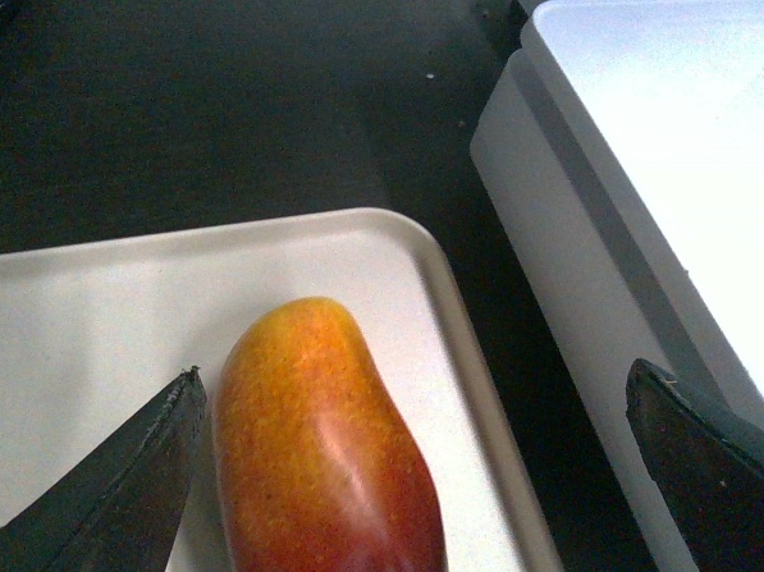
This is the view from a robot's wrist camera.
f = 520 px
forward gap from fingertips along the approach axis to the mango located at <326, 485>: 0.5 inches
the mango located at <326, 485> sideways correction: Left: 0.7 inches
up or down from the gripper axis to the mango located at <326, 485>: Down
